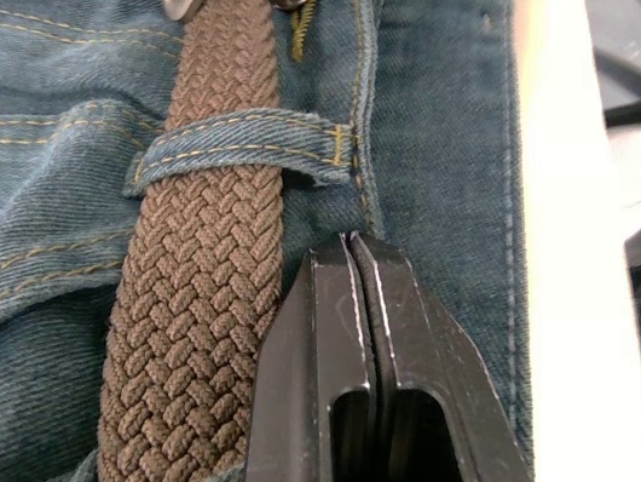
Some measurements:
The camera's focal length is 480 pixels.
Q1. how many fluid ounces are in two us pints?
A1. two us pints is 32 us fluid ounces.

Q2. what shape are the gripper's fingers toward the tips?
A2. tapered, narrowing to a point

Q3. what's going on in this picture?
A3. a black gripper with its jaws together is right up close to blue jeans that have a brown braided belt through a loop.

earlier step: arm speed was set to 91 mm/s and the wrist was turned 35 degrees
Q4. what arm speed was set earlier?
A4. 91 mm/s

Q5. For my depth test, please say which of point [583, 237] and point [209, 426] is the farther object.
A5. point [583, 237]

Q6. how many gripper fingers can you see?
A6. two

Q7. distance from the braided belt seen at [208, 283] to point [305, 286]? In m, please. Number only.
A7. 0.018

